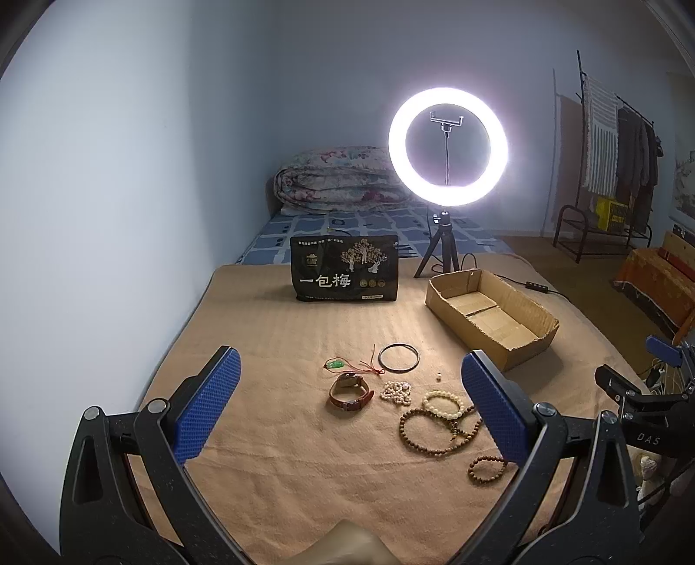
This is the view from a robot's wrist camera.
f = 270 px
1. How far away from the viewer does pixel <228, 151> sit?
approximately 76.4cm
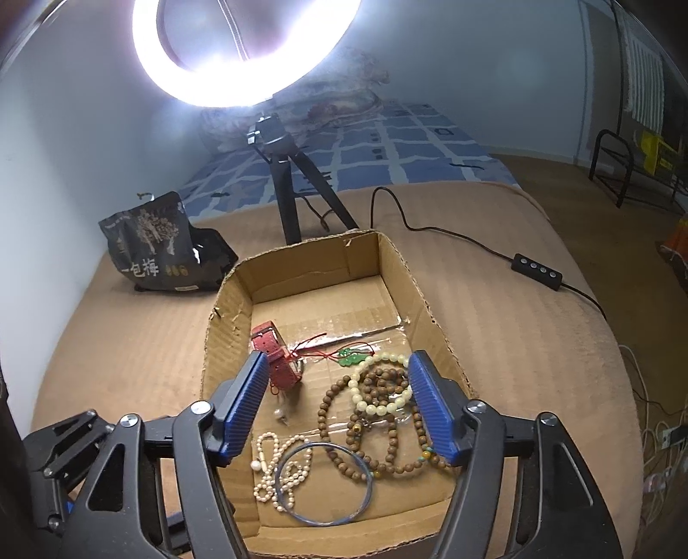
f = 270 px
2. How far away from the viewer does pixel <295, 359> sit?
approximately 22.8cm
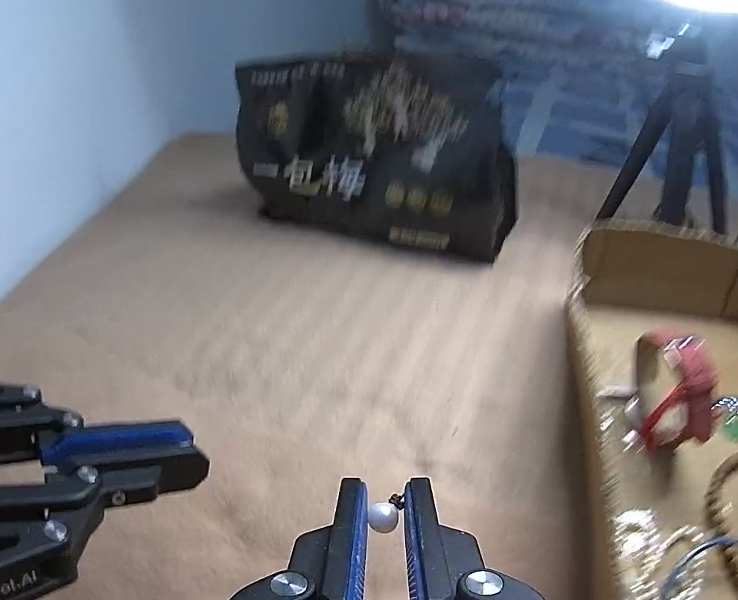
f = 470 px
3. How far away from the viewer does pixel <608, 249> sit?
approximately 26.5cm
